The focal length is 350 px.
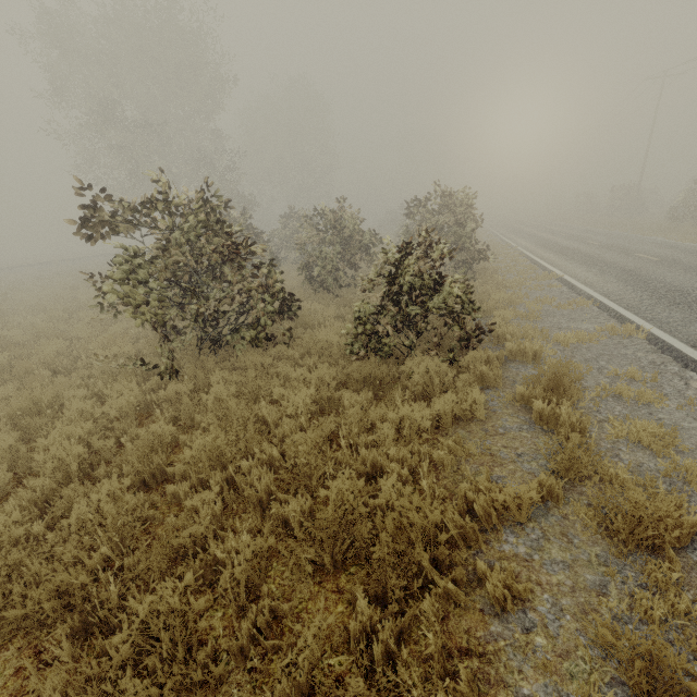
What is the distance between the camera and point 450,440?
434cm

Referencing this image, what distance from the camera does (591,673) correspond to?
2.24 meters

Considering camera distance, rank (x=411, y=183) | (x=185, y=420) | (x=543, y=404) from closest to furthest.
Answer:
(x=543, y=404), (x=185, y=420), (x=411, y=183)

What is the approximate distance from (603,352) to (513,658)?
6035 mm

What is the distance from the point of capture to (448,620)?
2.72 meters

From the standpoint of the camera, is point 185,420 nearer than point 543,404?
No

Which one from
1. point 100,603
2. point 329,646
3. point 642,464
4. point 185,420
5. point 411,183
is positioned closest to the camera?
point 329,646

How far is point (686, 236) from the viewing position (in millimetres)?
19922

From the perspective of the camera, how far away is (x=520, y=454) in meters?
4.21

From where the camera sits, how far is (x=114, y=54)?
23188 millimetres

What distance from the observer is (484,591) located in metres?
2.84

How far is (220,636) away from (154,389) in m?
4.93

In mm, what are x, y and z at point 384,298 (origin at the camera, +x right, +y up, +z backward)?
(665, 903, -6348)

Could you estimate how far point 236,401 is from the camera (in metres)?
5.14

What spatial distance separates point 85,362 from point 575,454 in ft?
32.1

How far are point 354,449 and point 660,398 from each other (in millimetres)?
4460

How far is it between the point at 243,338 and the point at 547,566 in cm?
669

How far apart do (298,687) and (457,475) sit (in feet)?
8.48

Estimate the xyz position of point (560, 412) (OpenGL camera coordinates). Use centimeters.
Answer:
(271, -81, -445)

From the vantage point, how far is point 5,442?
16.0ft

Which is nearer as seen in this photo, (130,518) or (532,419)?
(130,518)

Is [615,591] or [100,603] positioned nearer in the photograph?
[615,591]

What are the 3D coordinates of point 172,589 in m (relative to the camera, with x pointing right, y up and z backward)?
(-1.37, -1.88, -2.71)
